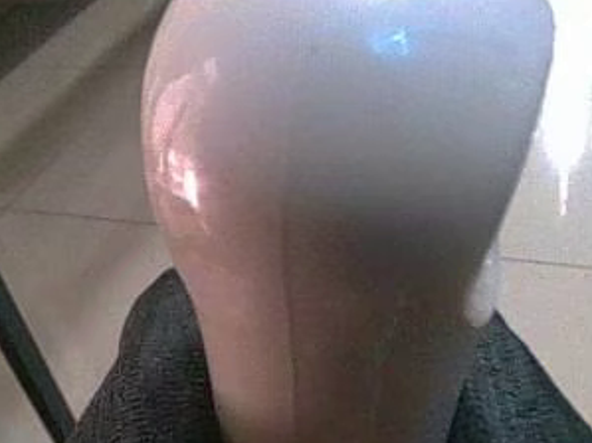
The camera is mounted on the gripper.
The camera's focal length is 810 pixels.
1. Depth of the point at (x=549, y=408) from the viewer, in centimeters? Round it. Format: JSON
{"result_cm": 7}
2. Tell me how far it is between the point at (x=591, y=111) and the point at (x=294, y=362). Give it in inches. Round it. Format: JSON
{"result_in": 50}
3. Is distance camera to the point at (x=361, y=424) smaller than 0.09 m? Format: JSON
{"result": true}
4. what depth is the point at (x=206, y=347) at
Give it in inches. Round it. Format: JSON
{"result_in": 2}
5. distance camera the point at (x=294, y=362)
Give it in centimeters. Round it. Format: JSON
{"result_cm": 5}
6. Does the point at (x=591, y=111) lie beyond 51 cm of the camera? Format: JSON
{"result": true}
